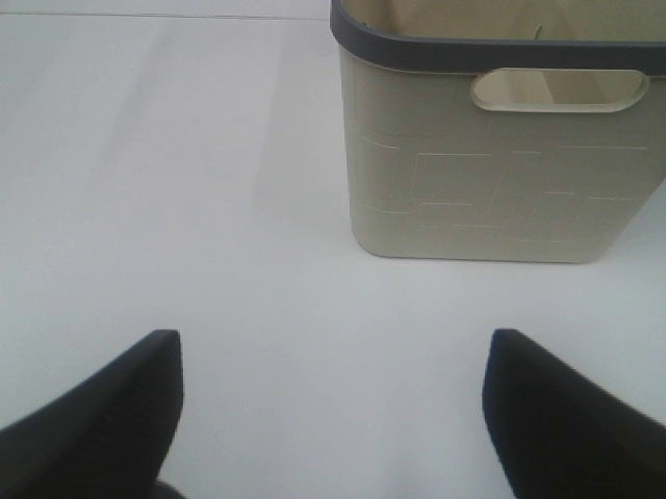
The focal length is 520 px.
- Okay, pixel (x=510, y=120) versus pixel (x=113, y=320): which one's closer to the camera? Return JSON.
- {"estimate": "pixel (x=510, y=120)"}
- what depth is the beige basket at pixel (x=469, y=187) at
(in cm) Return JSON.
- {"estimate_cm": 35.5}
